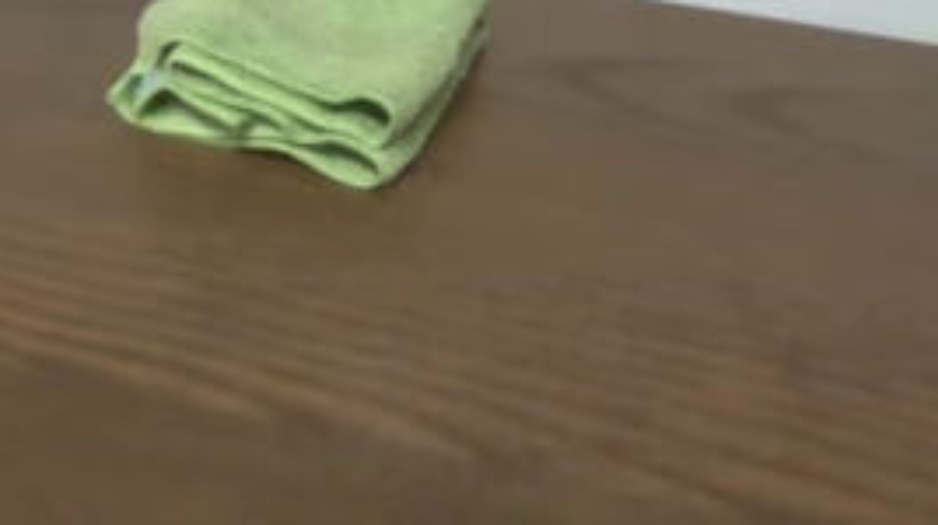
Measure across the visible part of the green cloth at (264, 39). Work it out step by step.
True size ≈ 13.0 cm
Endpoints: (147, 8), (451, 90)
Size in pixels = √((451 − 147)² + (90 − 8)²) = 315 px
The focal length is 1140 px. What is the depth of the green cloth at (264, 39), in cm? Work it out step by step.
Depth = focal length × true size ÷ size in pixels = 1140 × 13.0 ÷ 315 = 47.0 cm
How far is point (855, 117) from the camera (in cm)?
51.5
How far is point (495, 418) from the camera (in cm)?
34.3
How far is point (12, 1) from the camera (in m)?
0.551
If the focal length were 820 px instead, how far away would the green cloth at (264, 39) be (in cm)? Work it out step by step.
Depth = focal length × true size ÷ size in pixels = 820 × 13.0 ÷ 315 = 33.8 cm
